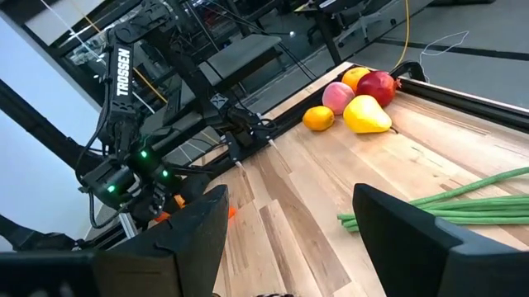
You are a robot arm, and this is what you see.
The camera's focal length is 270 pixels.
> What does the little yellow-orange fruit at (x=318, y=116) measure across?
7.5 cm or so.
